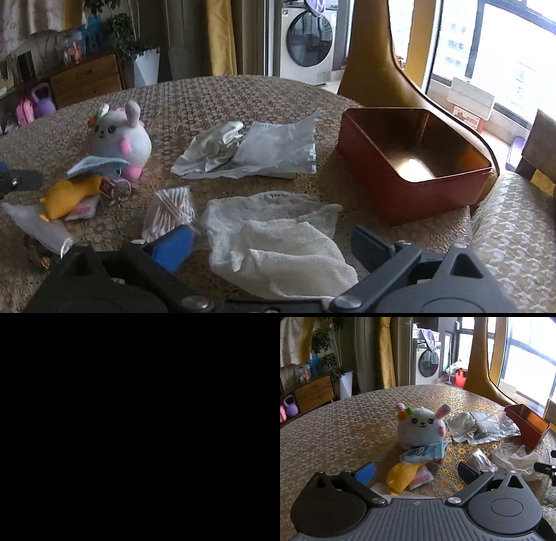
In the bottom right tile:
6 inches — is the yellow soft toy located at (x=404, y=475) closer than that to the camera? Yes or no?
no
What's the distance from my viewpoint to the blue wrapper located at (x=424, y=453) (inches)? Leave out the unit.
8.6
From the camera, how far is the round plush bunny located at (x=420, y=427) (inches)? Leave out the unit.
10.3
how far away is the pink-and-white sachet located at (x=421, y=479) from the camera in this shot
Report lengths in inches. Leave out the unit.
9.3
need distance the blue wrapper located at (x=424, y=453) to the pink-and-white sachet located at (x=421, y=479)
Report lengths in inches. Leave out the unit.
2.2
